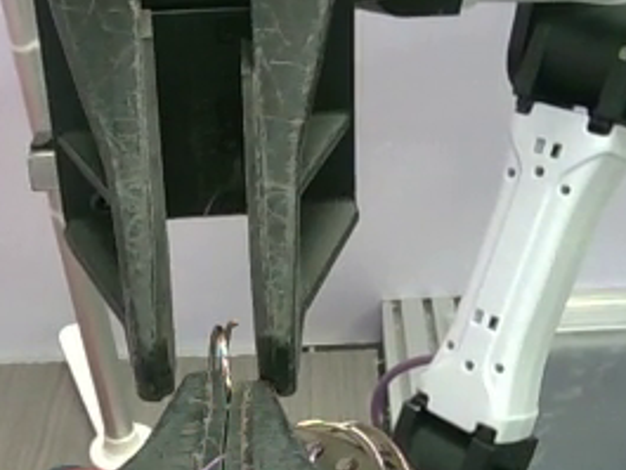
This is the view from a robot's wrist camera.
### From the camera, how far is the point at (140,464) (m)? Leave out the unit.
0.102

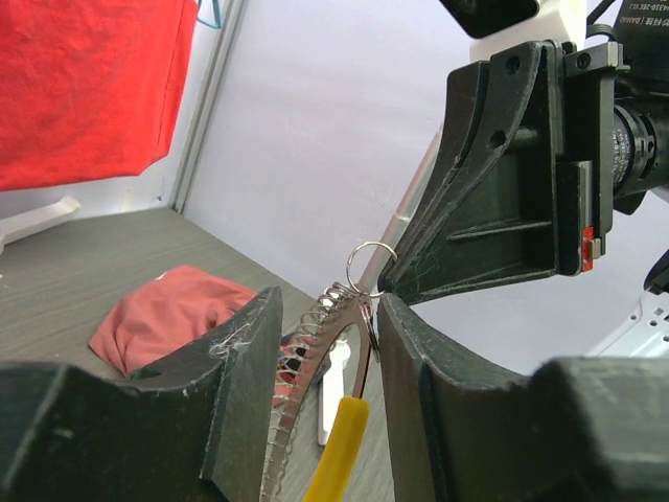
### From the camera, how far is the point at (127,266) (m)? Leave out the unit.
0.644

